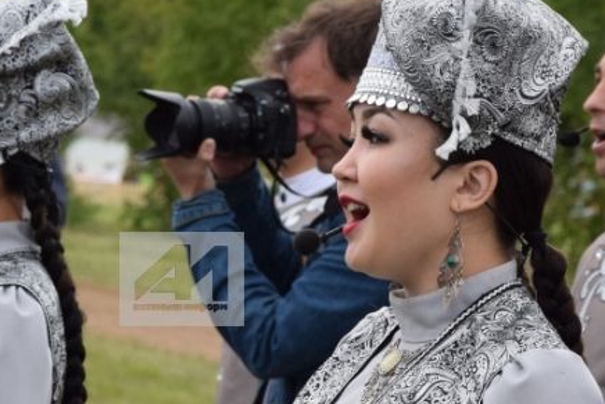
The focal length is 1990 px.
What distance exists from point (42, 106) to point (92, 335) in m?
13.0

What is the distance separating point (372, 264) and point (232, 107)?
100 centimetres

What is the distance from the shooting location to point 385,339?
9.08 feet

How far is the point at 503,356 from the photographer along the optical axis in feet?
8.32

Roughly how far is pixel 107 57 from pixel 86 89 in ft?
91.4

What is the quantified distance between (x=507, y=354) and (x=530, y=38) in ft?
1.34

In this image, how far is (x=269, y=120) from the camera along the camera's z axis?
3615mm

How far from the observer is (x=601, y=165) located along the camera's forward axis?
404cm

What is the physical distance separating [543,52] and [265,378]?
1253 mm

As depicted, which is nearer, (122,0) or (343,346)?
(343,346)

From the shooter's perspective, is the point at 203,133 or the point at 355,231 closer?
the point at 355,231

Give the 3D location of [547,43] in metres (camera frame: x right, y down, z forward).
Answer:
(0.32, -0.20, 2.60)

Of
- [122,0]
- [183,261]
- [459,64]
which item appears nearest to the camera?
[459,64]

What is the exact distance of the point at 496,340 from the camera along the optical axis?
257cm

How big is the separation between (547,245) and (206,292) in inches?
35.7

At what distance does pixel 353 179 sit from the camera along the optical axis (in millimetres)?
2631

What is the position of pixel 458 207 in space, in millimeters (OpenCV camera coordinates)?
(203, 8, 2609)

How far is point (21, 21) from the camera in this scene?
3.38 metres

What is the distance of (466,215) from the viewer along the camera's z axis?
8.62ft

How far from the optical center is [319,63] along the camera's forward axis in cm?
389

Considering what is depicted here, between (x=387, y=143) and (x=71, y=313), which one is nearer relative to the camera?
(x=387, y=143)

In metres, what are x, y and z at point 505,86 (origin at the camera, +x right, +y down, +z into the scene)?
(0.26, -0.15, 2.57)

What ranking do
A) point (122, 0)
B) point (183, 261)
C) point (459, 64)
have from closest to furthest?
1. point (459, 64)
2. point (183, 261)
3. point (122, 0)
